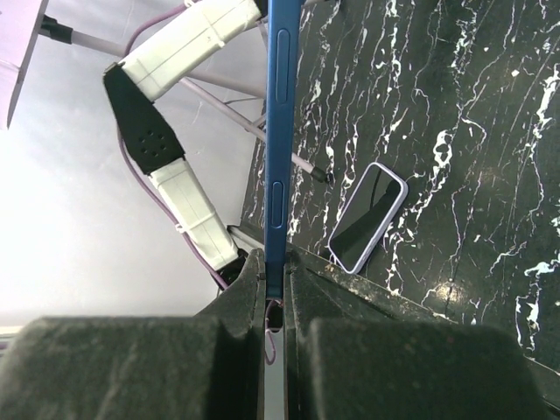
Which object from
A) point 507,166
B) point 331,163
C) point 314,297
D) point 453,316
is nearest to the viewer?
point 314,297

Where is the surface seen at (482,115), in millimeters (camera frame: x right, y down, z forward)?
(212, -103, 356)

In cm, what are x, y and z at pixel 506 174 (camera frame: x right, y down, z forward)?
(21.7, -3.8, 32.7)

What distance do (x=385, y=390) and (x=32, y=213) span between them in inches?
33.75

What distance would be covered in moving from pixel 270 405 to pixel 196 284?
15.28 inches

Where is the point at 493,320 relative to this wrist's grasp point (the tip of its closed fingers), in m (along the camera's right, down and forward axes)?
(0.202, 0.081, 0.170)

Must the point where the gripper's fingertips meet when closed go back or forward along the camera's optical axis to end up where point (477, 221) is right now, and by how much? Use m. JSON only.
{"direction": "forward", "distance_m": 0.197}

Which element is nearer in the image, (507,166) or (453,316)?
(507,166)

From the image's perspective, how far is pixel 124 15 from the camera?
2.374ft

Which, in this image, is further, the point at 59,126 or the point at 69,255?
the point at 69,255

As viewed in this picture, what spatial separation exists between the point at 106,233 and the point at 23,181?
0.190 m

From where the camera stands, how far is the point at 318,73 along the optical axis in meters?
0.644

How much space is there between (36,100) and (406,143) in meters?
0.704

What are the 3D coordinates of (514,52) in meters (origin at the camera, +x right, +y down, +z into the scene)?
(0.232, -0.159, 0.335)

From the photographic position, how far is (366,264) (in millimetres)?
473

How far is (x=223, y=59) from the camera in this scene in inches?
33.01

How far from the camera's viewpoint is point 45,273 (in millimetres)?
738

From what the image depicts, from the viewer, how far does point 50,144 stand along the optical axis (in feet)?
2.299

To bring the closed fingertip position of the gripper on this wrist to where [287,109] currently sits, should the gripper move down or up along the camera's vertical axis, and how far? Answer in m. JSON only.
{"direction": "up", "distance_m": 0.048}

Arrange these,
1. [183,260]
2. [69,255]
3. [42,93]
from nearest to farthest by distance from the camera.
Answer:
[42,93]
[69,255]
[183,260]

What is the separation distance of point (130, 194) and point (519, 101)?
0.742 metres

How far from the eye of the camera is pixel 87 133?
2.389 feet

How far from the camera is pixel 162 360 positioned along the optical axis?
32mm

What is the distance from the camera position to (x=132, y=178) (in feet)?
2.574

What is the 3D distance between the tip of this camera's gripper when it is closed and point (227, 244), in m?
0.406

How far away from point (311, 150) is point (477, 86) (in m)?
0.309
